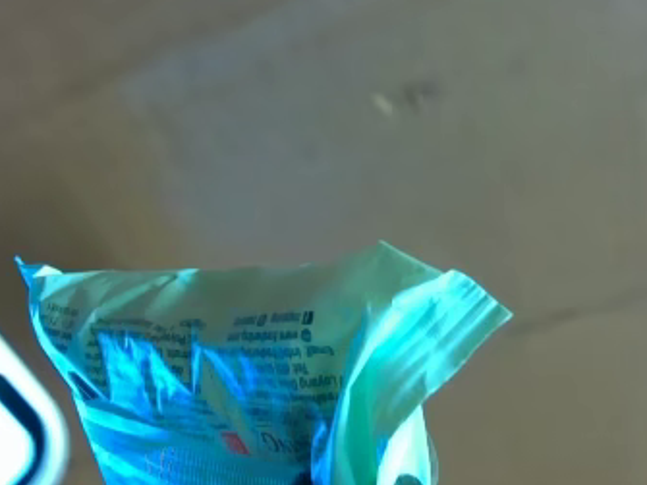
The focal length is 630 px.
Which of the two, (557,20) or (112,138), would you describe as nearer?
(557,20)

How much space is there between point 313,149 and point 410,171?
0.035m

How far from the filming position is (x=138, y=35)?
22.3 centimetres

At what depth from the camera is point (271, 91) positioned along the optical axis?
221 millimetres

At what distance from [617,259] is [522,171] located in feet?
0.157

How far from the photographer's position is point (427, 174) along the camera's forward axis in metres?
0.220

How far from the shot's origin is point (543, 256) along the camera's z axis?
0.223 m

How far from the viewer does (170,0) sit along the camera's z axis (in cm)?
21.5

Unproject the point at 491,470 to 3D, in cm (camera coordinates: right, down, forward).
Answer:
(7.5, 10.1, 26.8)

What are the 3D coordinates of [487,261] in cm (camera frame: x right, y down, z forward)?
(6.1, 0.7, 22.9)

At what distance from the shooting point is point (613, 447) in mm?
250

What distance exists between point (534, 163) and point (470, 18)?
0.170ft

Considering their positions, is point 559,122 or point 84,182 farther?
point 84,182

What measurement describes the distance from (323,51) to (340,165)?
0.039m

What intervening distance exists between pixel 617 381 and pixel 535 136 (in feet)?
0.344

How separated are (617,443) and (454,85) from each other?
0.162m

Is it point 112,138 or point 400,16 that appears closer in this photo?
point 400,16

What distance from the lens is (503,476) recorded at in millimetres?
268

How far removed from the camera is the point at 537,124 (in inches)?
8.08

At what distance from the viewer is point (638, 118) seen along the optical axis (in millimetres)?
197

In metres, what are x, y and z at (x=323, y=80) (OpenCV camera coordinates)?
(0.000, -0.054, 0.215)

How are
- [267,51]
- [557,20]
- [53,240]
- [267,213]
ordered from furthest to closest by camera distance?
[53,240] > [267,213] > [267,51] > [557,20]

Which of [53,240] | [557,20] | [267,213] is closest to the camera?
[557,20]
